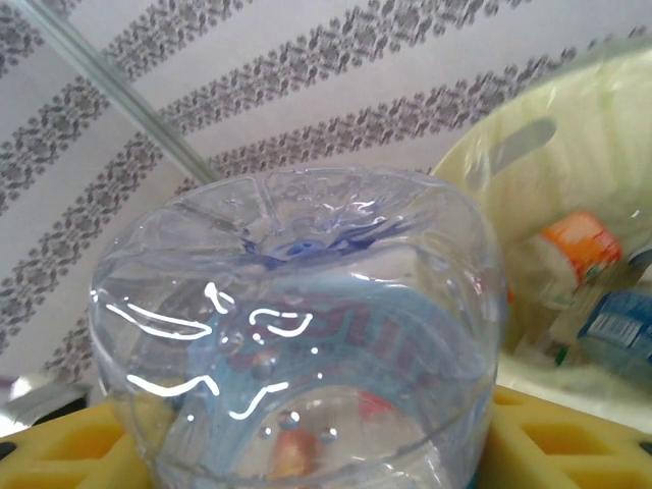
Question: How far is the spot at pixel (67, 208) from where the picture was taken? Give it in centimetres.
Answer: Roughly 71.7 centimetres

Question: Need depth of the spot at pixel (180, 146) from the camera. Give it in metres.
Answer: Roughly 0.861 metres

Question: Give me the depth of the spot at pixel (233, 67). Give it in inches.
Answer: Roughly 25.2 inches

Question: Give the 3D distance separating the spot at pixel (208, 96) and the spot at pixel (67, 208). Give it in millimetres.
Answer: Roughly 325 millimetres

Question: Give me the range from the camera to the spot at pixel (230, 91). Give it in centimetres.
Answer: Roughly 68.5 centimetres

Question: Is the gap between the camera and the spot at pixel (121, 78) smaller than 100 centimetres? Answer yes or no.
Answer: Yes

